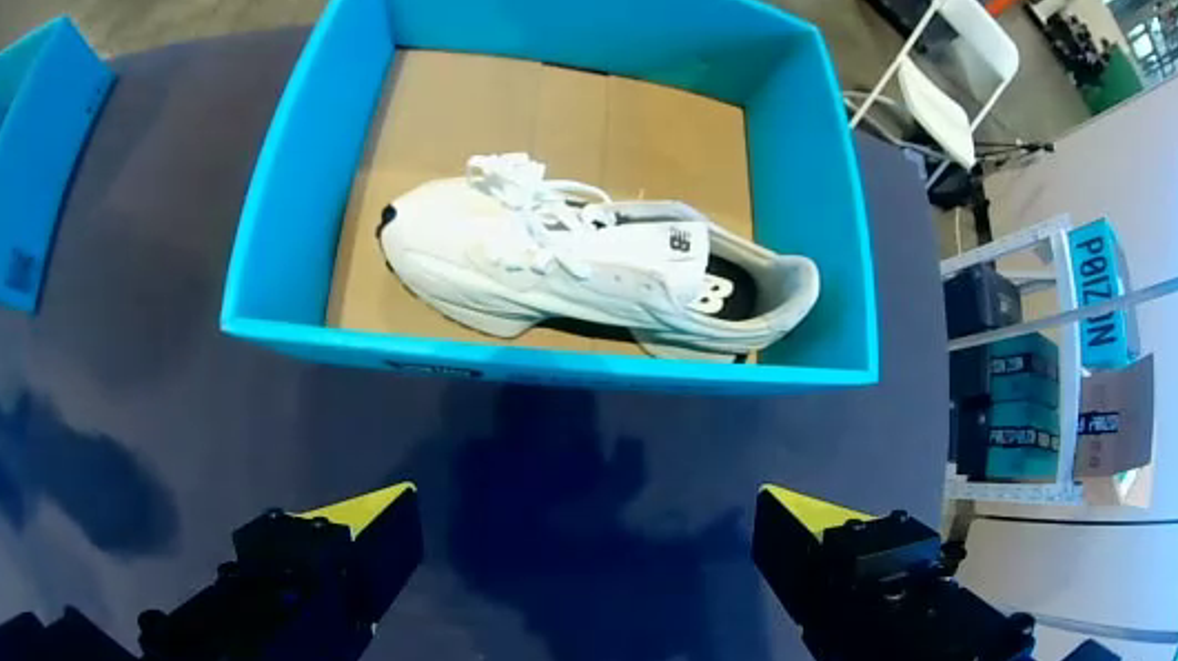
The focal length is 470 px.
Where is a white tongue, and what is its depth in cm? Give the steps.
Position in the image: (671, 249)
Edge pixels: (602, 262), (706, 262)
Apparent size = 706 - 602 = 104 px
Actual size ≈ 5.8 cm
Depth = focal length × actual size / apparent size = 470 × 5.8 / 104 = 26.2 cm
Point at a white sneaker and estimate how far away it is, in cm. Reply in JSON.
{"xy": [506, 249], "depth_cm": 27.1}
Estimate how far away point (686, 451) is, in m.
0.36
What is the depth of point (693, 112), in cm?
41.8
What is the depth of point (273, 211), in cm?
20.8
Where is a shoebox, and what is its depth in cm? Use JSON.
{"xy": [651, 83], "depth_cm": 41.2}
